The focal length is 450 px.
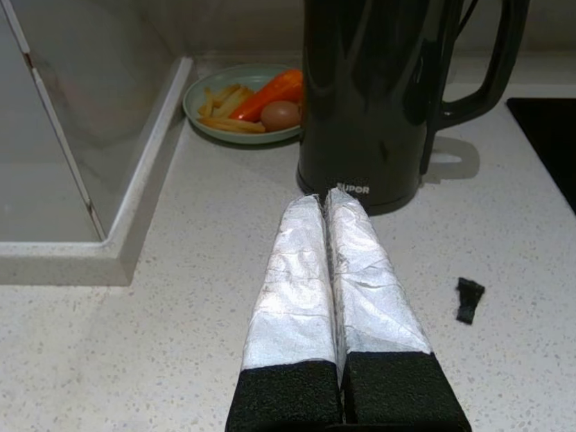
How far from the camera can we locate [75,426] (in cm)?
32.0

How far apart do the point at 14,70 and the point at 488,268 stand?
42.1 cm

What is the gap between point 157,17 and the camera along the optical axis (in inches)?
21.86

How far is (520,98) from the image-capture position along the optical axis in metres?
0.661

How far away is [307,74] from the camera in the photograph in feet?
1.399

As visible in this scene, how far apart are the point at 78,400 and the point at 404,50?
1.231 feet

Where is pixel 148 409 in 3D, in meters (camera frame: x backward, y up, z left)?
(-0.330, -0.145, 0.104)

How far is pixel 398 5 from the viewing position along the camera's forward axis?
0.348 m

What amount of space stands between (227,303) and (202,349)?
50mm

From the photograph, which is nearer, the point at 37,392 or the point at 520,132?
the point at 37,392

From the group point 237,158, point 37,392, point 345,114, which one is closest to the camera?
point 37,392

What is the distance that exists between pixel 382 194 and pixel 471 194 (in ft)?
0.386

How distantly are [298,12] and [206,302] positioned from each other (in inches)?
17.91

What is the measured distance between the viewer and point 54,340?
1.225ft

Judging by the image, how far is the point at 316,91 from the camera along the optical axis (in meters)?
0.424

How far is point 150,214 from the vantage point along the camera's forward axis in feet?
1.570

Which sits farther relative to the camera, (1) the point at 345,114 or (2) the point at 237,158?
(2) the point at 237,158

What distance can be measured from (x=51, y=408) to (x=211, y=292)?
6.06 inches

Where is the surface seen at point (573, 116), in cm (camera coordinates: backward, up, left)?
(-62.7, 13.7, -39.2)

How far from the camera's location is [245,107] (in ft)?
1.957

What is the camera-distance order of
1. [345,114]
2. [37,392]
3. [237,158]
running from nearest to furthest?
1. [37,392]
2. [345,114]
3. [237,158]

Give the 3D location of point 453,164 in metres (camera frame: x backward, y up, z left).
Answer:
(-0.555, 0.062, -0.202)
